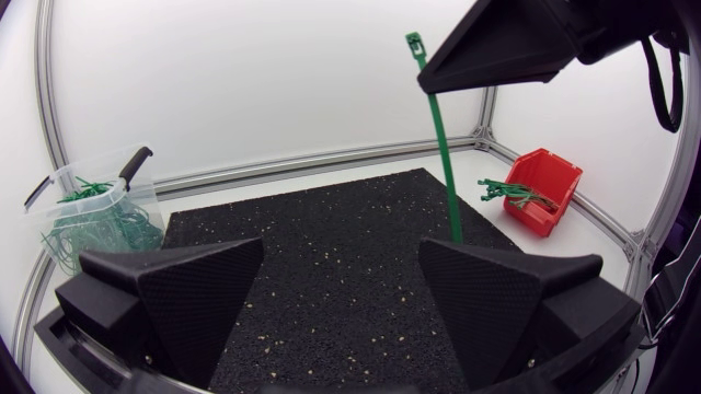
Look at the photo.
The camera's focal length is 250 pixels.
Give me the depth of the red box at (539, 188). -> 0.522 m
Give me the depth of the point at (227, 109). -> 0.507 m
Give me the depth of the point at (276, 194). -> 0.528 m
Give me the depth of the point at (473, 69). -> 0.085 m
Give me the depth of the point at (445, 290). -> 0.078 m
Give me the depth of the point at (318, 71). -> 0.543 m
